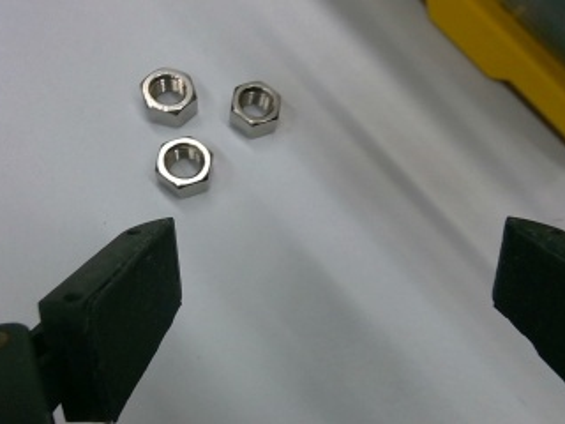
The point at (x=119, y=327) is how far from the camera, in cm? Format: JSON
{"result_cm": 7.0}
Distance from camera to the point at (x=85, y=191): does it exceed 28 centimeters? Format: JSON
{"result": false}
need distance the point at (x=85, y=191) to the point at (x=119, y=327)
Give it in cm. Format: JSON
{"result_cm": 10.0}
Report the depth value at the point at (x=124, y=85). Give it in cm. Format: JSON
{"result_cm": 17.0}
